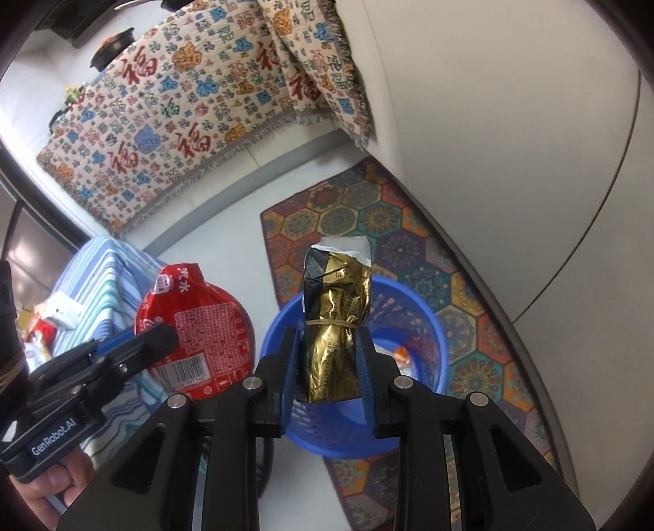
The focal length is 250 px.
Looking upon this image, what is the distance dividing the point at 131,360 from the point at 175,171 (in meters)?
0.86

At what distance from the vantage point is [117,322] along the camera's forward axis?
0.668ft

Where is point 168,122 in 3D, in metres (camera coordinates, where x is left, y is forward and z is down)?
(0.492, 0.582, -0.469)

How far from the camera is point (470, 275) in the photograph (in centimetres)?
51.2

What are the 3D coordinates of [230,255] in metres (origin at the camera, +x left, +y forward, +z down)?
(0.323, 0.827, -0.054)

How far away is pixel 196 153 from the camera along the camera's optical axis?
71.2 cm

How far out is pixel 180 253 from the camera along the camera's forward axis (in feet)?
3.13

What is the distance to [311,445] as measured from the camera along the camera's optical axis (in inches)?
9.65

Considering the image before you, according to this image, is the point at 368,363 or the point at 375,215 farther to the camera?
the point at 375,215

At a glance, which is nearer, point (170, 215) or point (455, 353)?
point (455, 353)

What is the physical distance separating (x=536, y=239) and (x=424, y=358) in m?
0.26

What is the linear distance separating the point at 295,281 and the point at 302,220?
22.0 cm

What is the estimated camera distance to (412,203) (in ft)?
2.26

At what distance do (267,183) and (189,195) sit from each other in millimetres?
319

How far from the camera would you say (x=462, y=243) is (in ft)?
1.46

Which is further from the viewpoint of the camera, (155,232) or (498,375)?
(155,232)

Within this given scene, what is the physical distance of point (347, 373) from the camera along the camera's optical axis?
0.10 metres

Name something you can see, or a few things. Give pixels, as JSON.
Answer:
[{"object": "blue basket", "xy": [425, 326]}]
